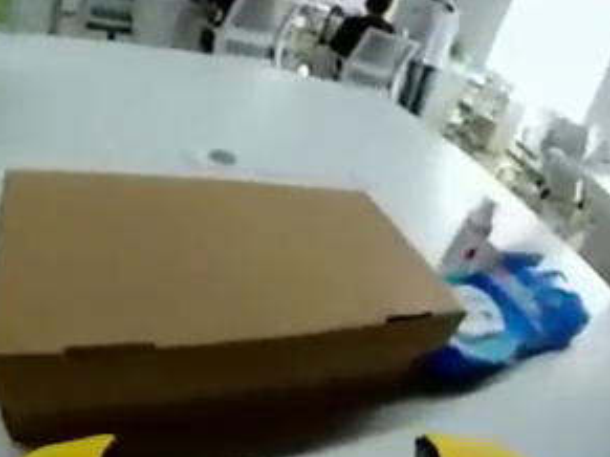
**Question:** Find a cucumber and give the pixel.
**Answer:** Cucumber not found

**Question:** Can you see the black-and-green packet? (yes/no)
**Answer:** No

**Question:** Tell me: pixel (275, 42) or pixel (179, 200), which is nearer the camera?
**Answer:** Pixel (179, 200)

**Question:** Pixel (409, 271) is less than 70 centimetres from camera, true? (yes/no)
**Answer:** Yes

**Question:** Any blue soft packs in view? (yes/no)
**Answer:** Yes

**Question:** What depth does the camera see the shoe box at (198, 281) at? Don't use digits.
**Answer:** Twenty-three centimetres

